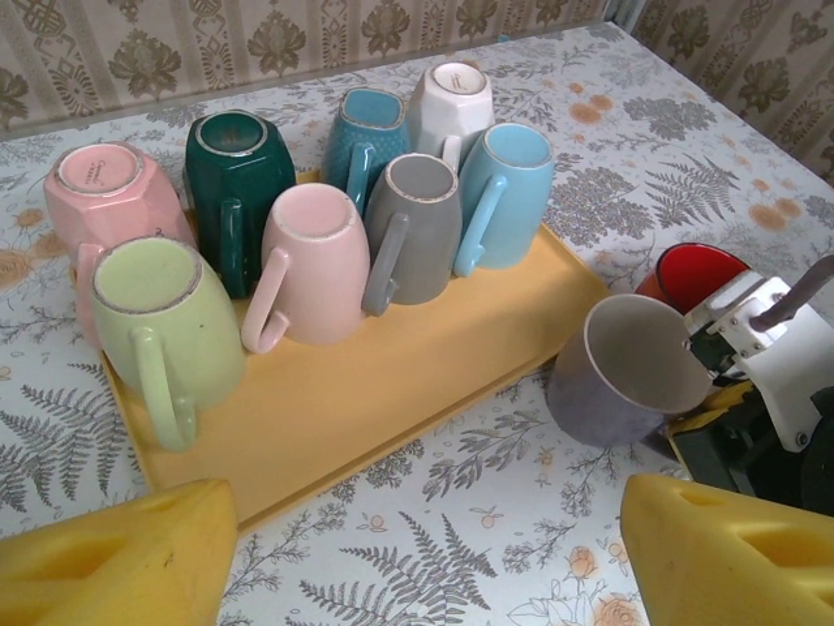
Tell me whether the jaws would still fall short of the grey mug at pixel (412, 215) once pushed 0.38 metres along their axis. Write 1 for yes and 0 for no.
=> 0
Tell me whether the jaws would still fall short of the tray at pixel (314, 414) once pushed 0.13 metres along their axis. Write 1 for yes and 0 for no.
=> 1
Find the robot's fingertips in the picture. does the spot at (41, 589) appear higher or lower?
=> In the picture, the spot at (41, 589) appears lower than the robot's fingertips.
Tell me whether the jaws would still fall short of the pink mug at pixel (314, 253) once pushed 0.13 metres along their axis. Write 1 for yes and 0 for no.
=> 1
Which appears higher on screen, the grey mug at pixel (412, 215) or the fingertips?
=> In the picture, the grey mug at pixel (412, 215) appears higher than the fingertips.
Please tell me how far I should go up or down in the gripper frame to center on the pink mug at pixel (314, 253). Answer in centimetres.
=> Move the gripper 3.3 centimetres down.
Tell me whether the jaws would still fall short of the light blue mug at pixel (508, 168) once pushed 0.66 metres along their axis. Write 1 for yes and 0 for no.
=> 0
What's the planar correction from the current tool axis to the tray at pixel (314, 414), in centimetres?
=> Go 7.8 centimetres to the left and 14.8 centimetres down.
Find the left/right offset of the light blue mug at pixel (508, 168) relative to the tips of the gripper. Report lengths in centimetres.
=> Approximately 6.2 centimetres to the right.
